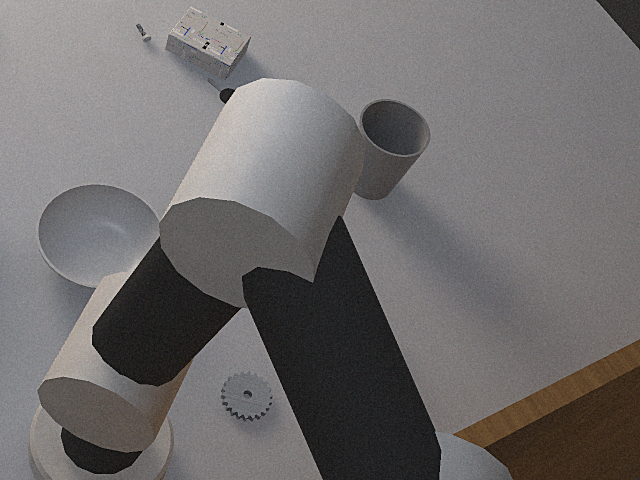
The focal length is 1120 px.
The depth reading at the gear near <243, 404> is 3.9ft.
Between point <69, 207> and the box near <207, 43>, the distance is 1.0ft.
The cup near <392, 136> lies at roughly 4.6ft from the camera.
